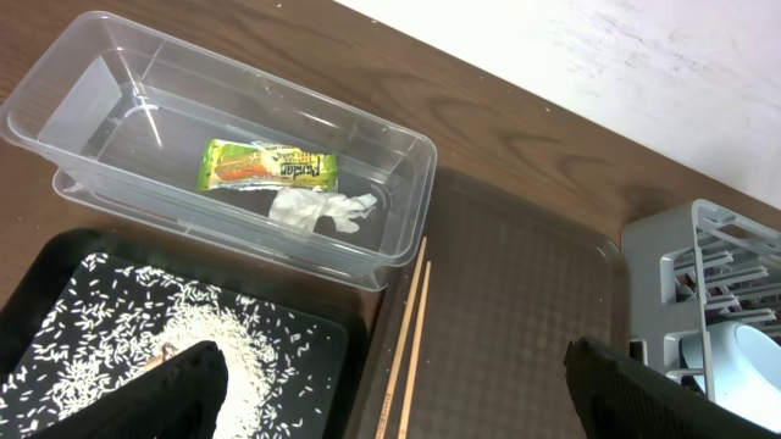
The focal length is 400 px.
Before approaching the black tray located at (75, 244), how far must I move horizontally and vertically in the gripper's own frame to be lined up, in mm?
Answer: Left: 279 mm, down: 99 mm
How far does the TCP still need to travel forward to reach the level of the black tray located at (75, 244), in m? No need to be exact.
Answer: 0.23 m
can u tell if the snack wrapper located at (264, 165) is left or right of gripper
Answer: Left
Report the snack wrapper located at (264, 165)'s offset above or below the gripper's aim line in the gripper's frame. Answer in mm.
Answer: Down: 57 mm
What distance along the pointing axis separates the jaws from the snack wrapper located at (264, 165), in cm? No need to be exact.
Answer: 32 cm
